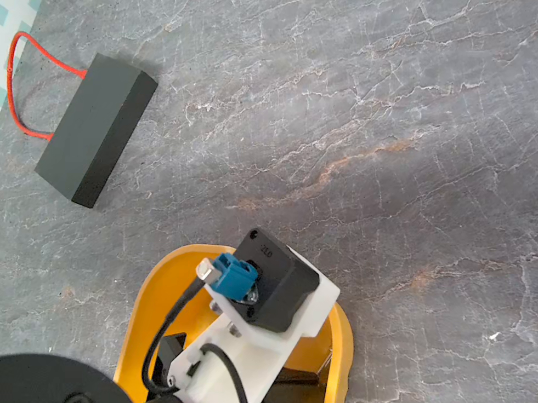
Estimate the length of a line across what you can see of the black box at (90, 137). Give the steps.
Real size: about 15.9 cm
Opposite edges: (61, 192), (129, 65)
Size in the image = sqrt((129 - 61)^2 + (192 - 65)^2) = 144 px
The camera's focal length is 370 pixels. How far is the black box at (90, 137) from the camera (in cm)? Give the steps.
Distance from the camera = focal length * real size / size in the image = 370 * 15.9 / 144 = 40.9 cm
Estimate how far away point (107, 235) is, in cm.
41.2
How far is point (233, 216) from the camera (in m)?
0.345
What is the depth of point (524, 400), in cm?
22.1
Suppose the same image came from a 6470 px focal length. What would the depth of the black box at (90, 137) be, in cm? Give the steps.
Distance from the camera = focal length * real size / size in the image = 6470 * 15.9 / 144 = 714.4 cm
